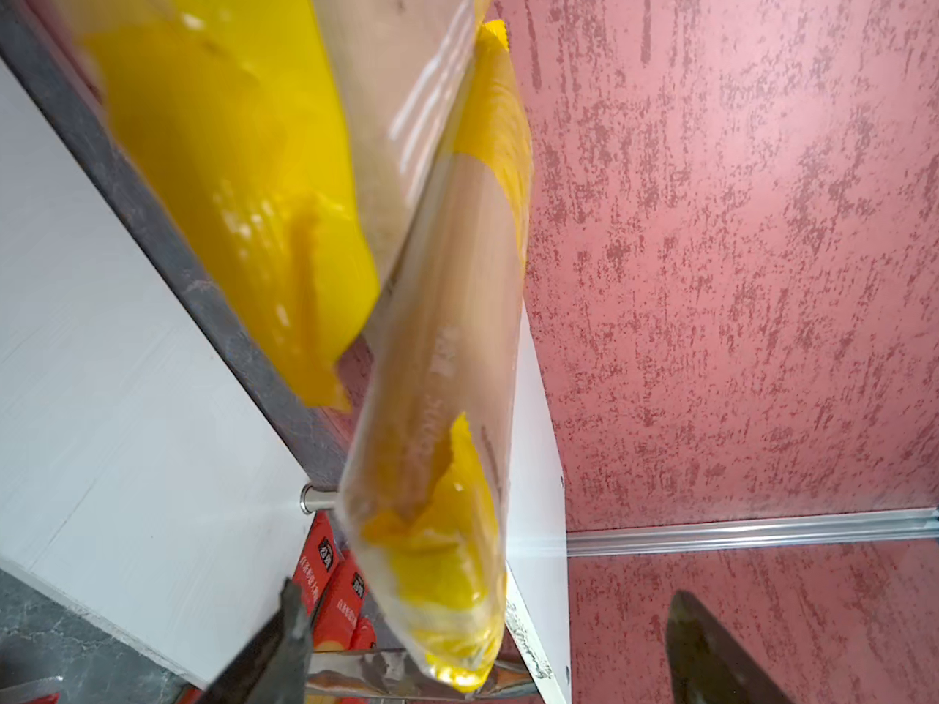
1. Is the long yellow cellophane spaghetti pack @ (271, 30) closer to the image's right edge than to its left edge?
no
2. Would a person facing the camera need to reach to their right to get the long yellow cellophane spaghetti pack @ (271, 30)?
yes
